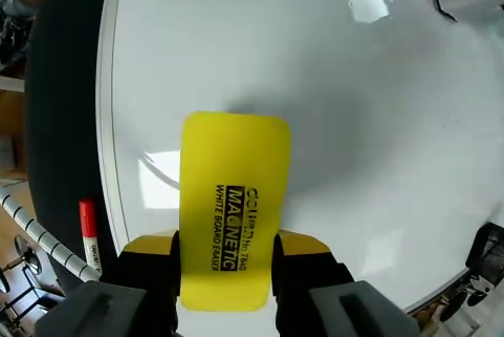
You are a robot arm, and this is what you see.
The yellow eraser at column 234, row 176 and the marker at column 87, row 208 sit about 16.2 cm from each other.
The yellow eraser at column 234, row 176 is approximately 4.3 cm in width.
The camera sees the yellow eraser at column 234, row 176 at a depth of 9.0 cm.
